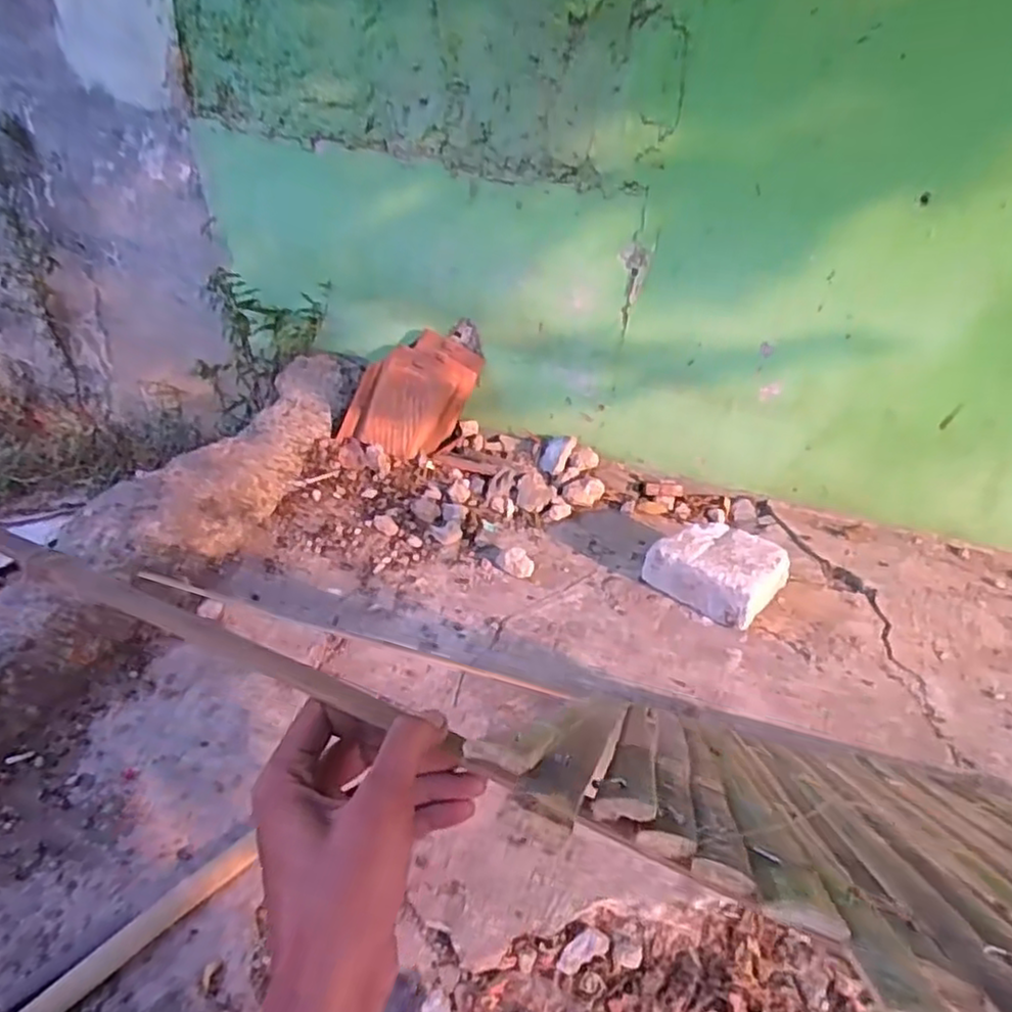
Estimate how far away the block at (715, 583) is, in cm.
142.9
